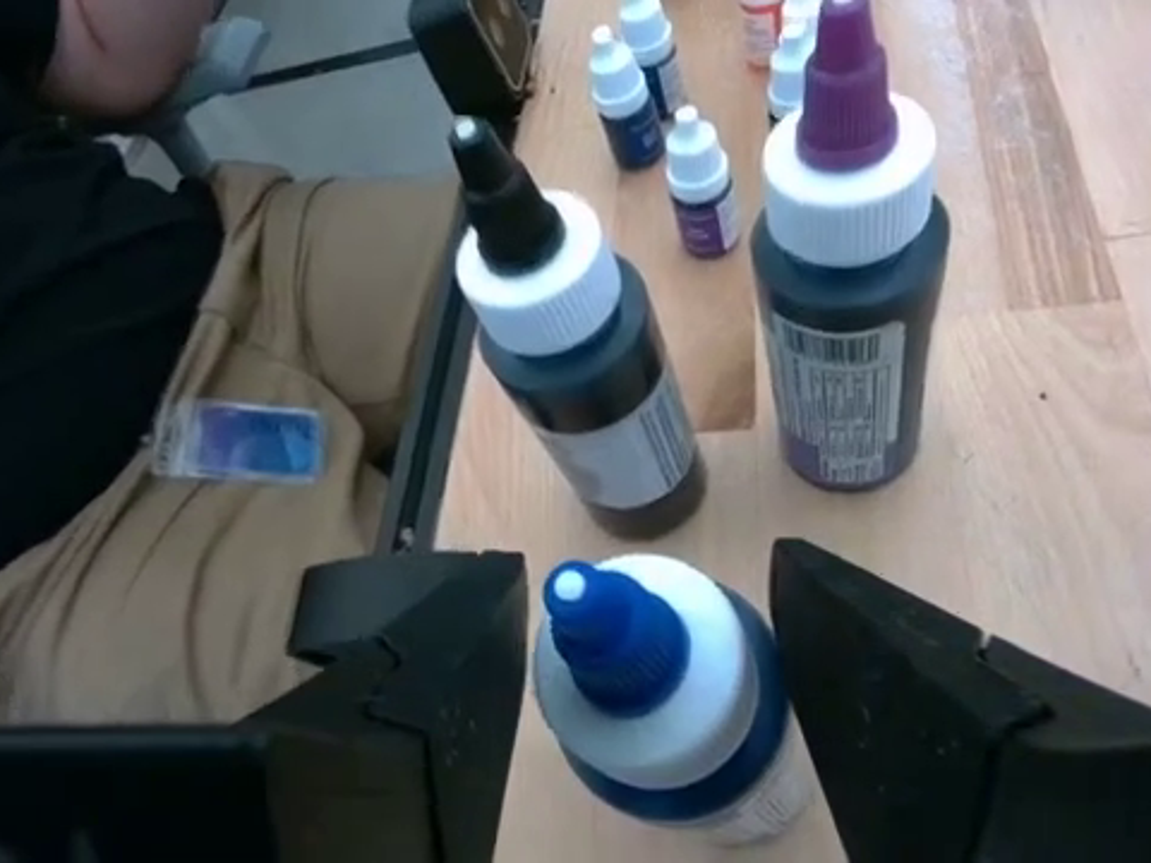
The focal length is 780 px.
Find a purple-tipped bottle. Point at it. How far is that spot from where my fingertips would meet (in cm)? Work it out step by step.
Where the fingertips would meet: at (652, 568), depth ≈ 10.9 cm
Purple-tipped bottle: at (852, 228), depth ≈ 12.3 cm
Forward = object depth - fingertip depth = 12.3 - 10.9 = 1.4 cm
Right of the fingertips ≈ 3.3 cm
Down from the fingertips ≈ -5.2 cm
Total distance = sqrt(forward^2 + right^2 + down^2) = sqrt(1.4^2 + 3.3^2 + (-5.2)^2) = 6.3 cm
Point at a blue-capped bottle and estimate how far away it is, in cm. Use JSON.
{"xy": [655, 670], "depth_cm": 8.5}
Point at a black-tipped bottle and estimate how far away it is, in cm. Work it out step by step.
Position in the image: (569, 339)
Edges: (482, 353), (645, 297)
Apparent size = sqrt((645 - 482)^2 + (353 - 297)^2) = 172 px
Real size ≈ 3.3 cm
Distance = focal length * real size / apparent size = 780 * 3.3 / 172 = 15.0 cm
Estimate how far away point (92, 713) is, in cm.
47.3
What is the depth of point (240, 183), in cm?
73.1
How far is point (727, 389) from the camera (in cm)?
22.2
